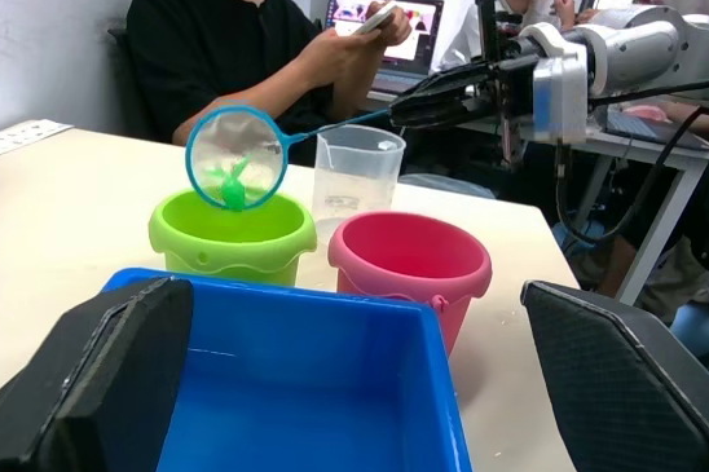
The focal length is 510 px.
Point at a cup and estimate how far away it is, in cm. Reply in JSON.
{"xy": [356, 175], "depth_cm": 54.6}
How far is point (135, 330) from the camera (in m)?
0.07
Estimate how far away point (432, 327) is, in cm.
29.7
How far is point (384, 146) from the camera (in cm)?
59.4
